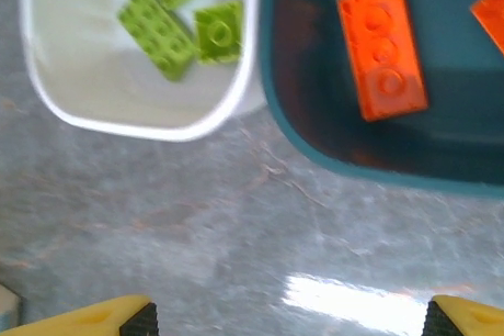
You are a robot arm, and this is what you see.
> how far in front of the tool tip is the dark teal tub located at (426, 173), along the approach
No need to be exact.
8 cm
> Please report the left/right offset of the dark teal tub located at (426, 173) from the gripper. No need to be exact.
right: 5 cm
